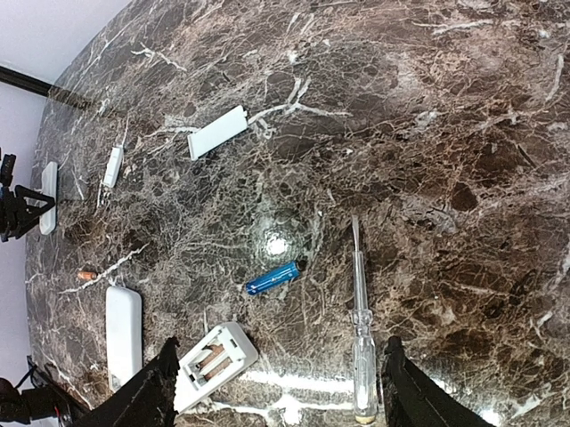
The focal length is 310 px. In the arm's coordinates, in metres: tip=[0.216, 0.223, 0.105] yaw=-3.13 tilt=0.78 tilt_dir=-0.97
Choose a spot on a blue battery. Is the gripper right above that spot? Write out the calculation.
Blue battery: pixel (286, 273)
Where the gripper would land: (349, 323)
Error right in the image ≈ -0.042 m
Error up in the image ≈ 0.031 m
Image right, in the arm's axes = (cos(yaw), sin(yaw)) = (cos(-3.13), sin(-3.13)) = (-1.000, -0.012)
Image up, in the arm's axes = (-sin(yaw), cos(yaw)) = (0.012, -1.000)
Move = error right * image right + error up * image up = -0.042 * (-1.000, -0.012) + 0.031 * (0.012, -1.000) = (0.042, -0.030) m
New position = tip + move = (0.216, 0.223) + (0.042, -0.030) = (0.258, 0.193) m
Distance to move = sqrt(0.042^2 + (-0.030)^2) = 0.052 m
Lined up (within 0.02 m)? 0.052 >= 0.02, so no
